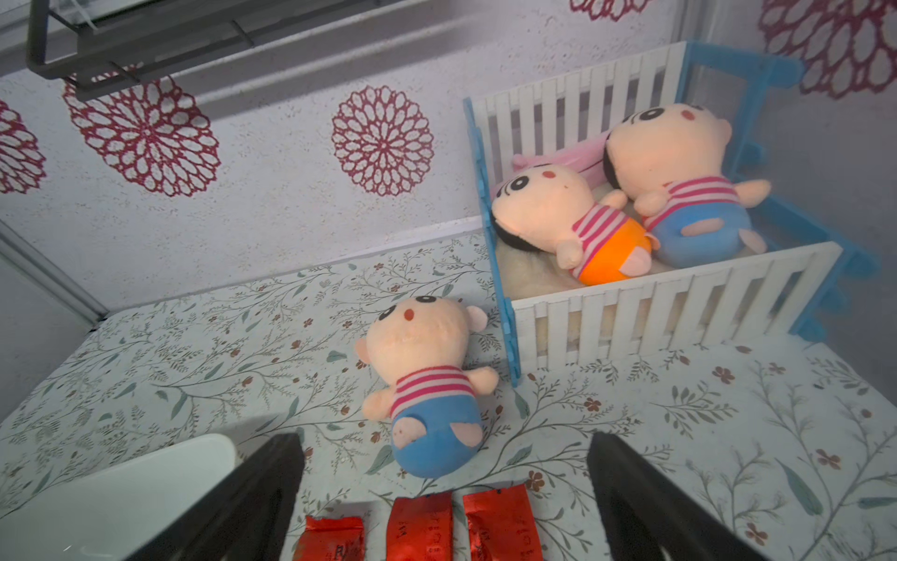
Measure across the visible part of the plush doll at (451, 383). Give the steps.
Actual span ≈ 12.2 cm
Edges: (373, 392), (498, 379)
Span in pixels = √((498 - 373)² + (392 - 379)²) = 126 px
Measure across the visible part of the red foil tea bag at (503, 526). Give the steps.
Actual span ≈ 5.2 cm
Edges: (469, 531), (534, 522)
Span in pixels = √((534 - 469)² + (531 - 522)²) = 66 px
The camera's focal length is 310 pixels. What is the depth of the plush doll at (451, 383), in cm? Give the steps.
Depth = focal length · actual span / span in pixels = 310 · 12.2 / 126 = 30.0 cm
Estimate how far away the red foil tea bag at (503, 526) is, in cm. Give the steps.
Depth = focal length · actual span / span in pixels = 310 · 5.2 / 66 = 24.4 cm
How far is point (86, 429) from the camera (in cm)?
44.7
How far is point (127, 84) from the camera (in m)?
0.381
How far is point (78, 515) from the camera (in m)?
0.348
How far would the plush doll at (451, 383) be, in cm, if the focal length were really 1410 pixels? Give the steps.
Depth = focal length · actual span / span in pixels = 1410 · 12.2 / 126 = 136.5 cm
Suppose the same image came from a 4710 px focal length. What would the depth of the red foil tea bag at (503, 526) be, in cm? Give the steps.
Depth = focal length · actual span / span in pixels = 4710 · 5.2 / 66 = 371.1 cm
